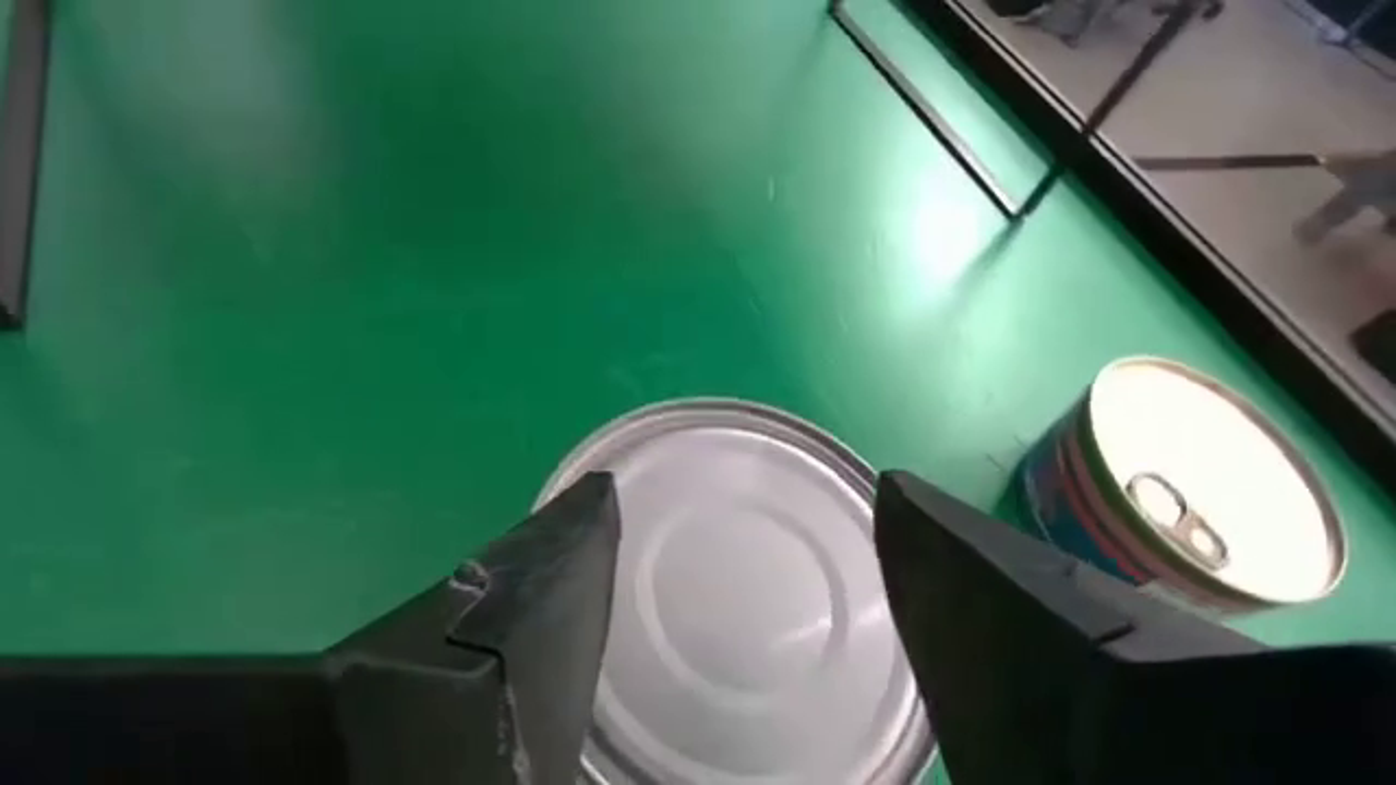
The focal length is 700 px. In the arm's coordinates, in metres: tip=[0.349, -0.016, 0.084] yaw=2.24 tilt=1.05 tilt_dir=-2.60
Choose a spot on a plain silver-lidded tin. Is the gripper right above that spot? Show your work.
Plain silver-lidded tin: at (731, 587)
Spot straight below the gripper: (700, 597)
Gap right in the image ≈ 0.007 m
Gap up in the image ≈ 0.002 m
Image right, in the arm's axes = (cos(yaw), sin(yaw)) = (cos(2.24), sin(2.24)) = (-0.620, 0.784)
Image up, in the arm's axes = (-sin(yaw), cos(yaw)) = (-0.784, -0.620)
Move = gap right * image right + gap up * image up = 0.007 * (-0.620, 0.784) + 0.002 * (-0.784, -0.620) = (-0.006, 0.004) m
Target = tip + move = (0.349, -0.016) + (-0.006, 0.004) = (0.343, -0.012) m
Length of the move = sqrt((-0.006)^2 + 0.004^2) = 0.007 m
Lined up (within 0.02 m)? 0.007 < 0.02, so yes
